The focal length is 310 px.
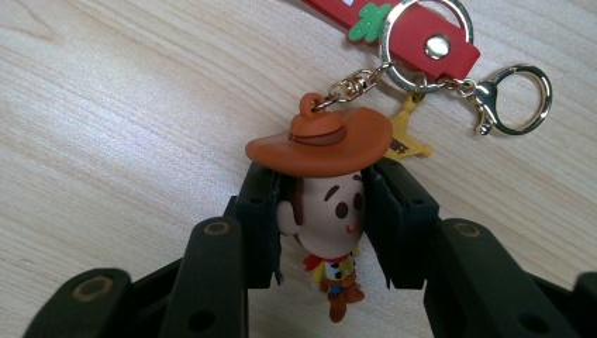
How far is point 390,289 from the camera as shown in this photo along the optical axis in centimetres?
11.8

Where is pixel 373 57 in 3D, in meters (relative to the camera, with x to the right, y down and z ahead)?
(0.025, -0.037, 0.101)

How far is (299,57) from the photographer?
0.332 feet

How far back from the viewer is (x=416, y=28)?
93 millimetres

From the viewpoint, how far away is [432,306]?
73mm

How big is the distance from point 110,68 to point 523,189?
0.492 ft

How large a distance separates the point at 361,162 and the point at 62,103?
102 mm

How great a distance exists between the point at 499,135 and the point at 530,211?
0.103 feet

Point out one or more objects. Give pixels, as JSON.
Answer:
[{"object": "cowboy keychain", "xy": [327, 183]}]

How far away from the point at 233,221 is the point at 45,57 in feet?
0.292

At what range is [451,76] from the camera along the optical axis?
0.096 metres

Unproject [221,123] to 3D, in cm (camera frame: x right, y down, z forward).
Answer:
(-2.6, -1.6, 10.5)

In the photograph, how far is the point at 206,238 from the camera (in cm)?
6.7

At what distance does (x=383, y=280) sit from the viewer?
0.384 ft

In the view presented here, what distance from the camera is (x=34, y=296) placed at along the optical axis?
11.6 cm
